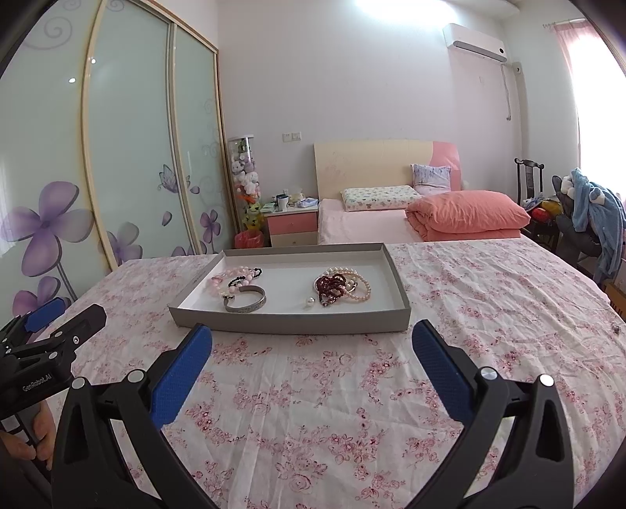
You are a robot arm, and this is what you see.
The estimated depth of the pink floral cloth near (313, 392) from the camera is 20.8 centimeters.
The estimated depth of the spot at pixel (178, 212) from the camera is 146.6 centimeters.
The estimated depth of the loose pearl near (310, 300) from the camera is 34.7 centimeters.
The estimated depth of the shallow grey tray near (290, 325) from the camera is 27.9 centimeters.
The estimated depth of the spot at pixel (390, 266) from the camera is 38.1 centimeters.
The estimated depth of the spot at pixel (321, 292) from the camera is 35.8 centimeters.
